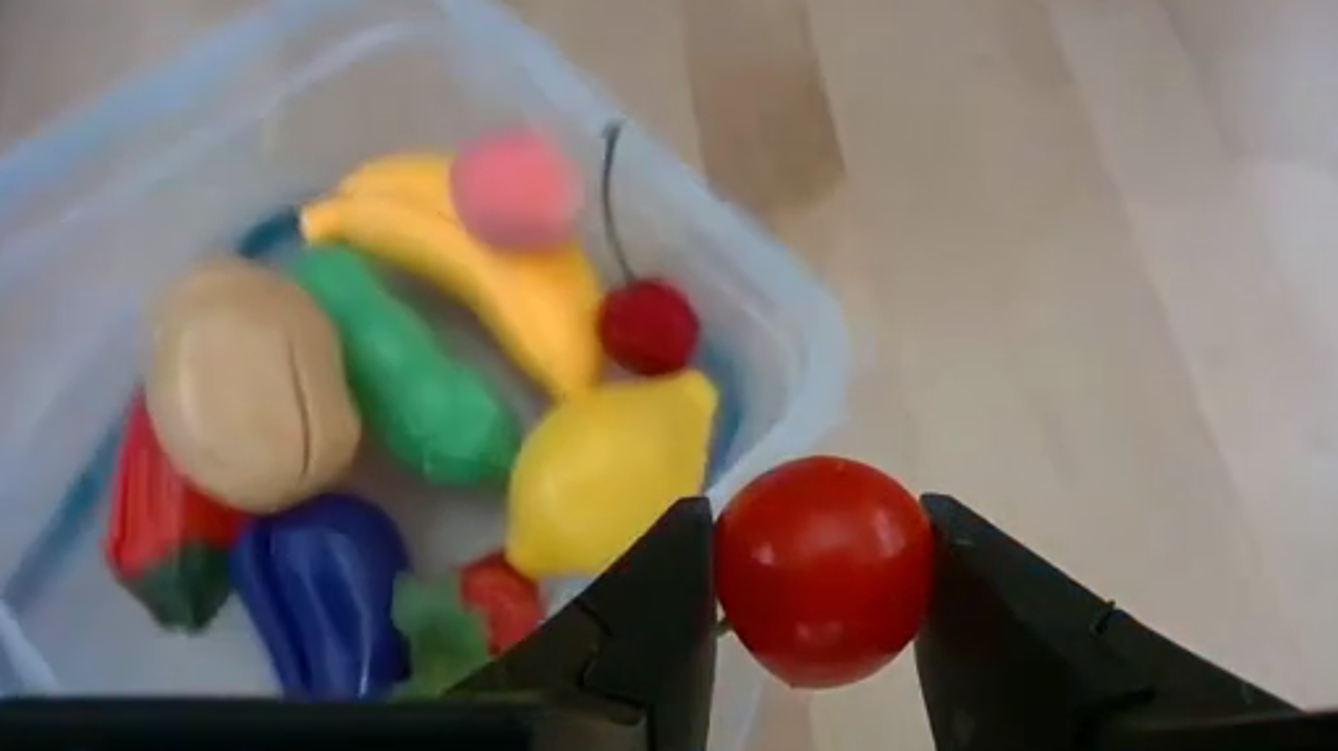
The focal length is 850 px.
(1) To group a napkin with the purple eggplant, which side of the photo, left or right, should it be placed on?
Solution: left
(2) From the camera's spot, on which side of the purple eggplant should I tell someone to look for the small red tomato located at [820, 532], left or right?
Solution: right
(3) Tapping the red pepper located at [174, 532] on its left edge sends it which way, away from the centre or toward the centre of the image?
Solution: toward the centre
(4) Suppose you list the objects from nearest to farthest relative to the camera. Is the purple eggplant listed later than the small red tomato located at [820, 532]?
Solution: yes
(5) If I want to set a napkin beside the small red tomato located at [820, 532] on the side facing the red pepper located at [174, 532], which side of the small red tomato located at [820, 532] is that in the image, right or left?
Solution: left
